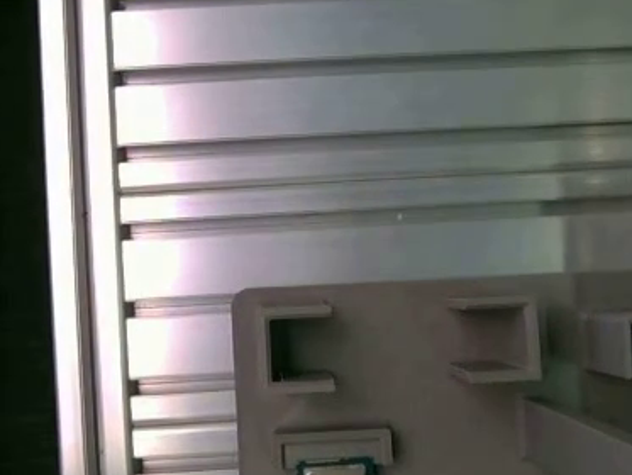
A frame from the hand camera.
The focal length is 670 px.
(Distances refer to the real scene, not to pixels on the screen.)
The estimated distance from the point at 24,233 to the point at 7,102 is 236 mm.
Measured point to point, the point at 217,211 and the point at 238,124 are 46 mm apart.
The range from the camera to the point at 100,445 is 335 mm.
